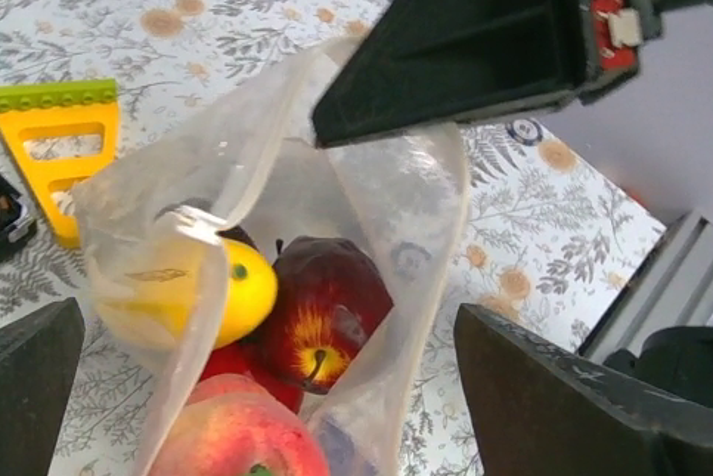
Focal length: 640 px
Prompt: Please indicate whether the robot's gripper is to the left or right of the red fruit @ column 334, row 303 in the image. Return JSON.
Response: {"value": "left"}

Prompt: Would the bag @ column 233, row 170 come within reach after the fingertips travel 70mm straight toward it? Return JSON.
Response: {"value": false}

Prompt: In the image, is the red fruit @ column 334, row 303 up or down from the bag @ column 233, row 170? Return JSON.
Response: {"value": "down"}

